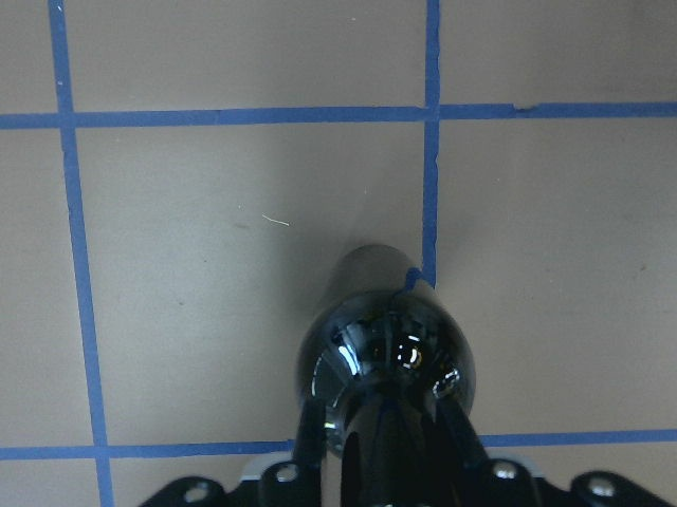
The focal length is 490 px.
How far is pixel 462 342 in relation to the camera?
191 mm

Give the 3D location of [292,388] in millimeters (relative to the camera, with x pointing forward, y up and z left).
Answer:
(358, -99, 37)

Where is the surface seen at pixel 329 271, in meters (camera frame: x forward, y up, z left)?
(0.342, -0.014, 0.010)

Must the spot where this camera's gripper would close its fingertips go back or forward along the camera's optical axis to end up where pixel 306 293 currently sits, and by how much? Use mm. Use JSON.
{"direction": "forward", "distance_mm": 185}

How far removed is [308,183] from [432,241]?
0.311 feet

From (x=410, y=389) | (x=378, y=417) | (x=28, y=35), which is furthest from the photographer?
(x=28, y=35)

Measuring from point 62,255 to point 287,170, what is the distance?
0.546 feet

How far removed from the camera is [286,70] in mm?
320

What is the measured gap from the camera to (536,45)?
32.0cm

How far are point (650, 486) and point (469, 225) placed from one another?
0.25 m

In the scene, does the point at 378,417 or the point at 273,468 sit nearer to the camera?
the point at 273,468

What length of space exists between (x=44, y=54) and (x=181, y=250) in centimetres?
15.3

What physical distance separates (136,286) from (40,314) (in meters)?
0.07

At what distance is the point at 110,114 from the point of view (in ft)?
1.06

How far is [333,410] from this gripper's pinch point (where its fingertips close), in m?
0.02

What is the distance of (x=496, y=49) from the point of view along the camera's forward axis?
0.32 metres

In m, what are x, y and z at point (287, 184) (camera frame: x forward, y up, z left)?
(0.333, 0.047, 0.038)

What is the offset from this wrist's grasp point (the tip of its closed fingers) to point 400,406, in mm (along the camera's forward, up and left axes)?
(-13, 12, -5)

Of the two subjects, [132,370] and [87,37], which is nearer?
[87,37]

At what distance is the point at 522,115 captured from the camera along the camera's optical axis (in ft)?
1.07

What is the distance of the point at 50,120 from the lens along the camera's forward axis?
322mm

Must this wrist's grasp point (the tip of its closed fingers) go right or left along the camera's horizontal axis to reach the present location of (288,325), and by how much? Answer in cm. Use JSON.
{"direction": "left", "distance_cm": 5.1}

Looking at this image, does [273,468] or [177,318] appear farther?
[177,318]

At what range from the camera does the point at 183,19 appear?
31.3cm

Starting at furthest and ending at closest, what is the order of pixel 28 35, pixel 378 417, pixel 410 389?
pixel 28 35, pixel 410 389, pixel 378 417

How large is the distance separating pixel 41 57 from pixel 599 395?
0.45 metres

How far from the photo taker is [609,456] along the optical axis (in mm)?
373
